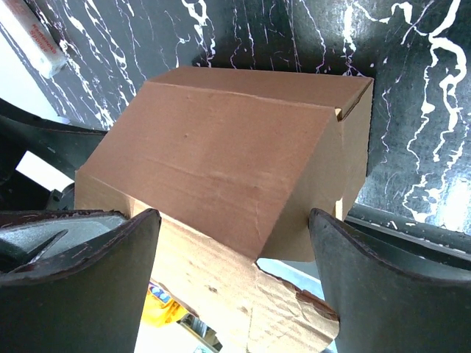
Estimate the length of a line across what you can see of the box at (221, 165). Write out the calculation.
Actual size ≈ 18.5 cm
Endpoints: (211, 327), (228, 69)
Size in pixels = √((228 - 211)² + (327 - 69)²) = 259 px
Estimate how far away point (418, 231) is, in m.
0.243
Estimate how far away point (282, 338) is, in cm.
12.9
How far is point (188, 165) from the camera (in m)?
0.175
